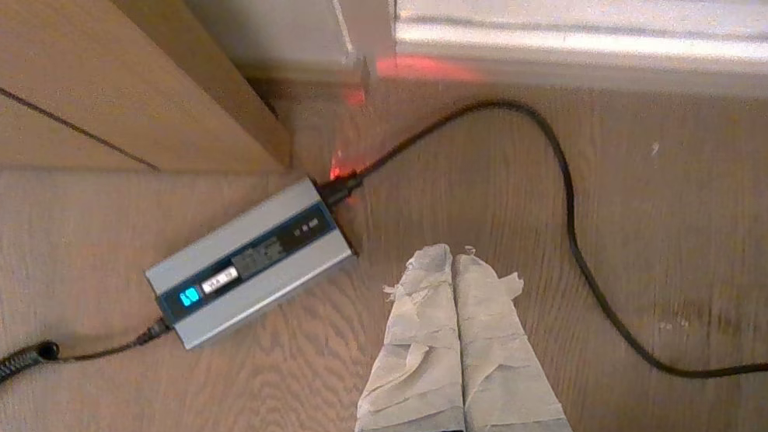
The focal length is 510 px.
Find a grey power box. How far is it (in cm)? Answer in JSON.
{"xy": [244, 266], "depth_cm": 58.7}
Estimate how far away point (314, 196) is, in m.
0.588
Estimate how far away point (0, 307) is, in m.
0.651
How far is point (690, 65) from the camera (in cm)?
57.7
